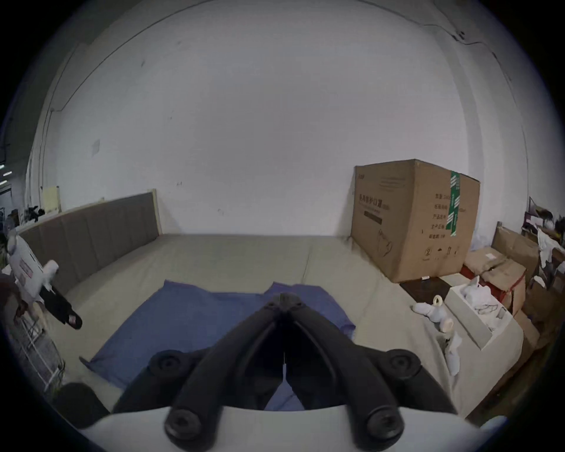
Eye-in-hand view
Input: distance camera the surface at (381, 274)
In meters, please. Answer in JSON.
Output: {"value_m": 0.633}
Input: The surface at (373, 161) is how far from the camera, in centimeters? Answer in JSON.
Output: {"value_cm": 99.8}
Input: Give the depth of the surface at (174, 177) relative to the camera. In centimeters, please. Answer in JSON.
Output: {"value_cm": 107.4}
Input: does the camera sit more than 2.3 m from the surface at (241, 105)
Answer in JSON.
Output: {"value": false}
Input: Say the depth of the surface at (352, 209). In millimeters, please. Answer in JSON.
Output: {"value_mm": 1102}
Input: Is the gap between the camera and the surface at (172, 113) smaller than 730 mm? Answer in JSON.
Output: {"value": false}
